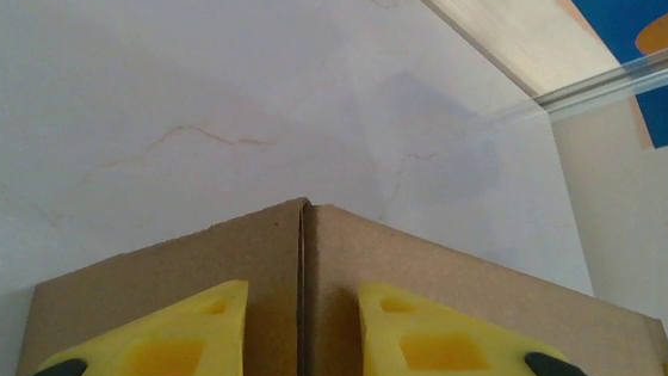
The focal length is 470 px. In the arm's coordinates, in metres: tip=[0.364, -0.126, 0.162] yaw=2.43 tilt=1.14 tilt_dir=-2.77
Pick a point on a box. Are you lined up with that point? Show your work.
Box: pixel (439, 265)
Spot straight below the gripper: (304, 307)
Offset right in the picture ~ 0.041 m
Offset up in the picture ~ 0.013 m
Picture right, in the arm's axes = (cos(yaw), sin(yaw)) = (cos(2.43), sin(2.43)) = (-0.757, 0.653)
Picture up, in the arm's axes = (-sin(yaw), cos(yaw)) = (-0.653, -0.757)
Move = offset right * picture right + offset up * picture up = 0.041 * (-0.757, 0.653) + 0.013 * (-0.653, -0.757) = (-0.040, 0.017) m
Target = tip + move = (0.364, -0.126) + (-0.040, 0.017) = (0.324, -0.109) m
Distance to move = sqrt((-0.040)**2 + 0.017**2) = 0.043 m
Lined up (within 0.02 m)? 0.043 >= 0.02, so no
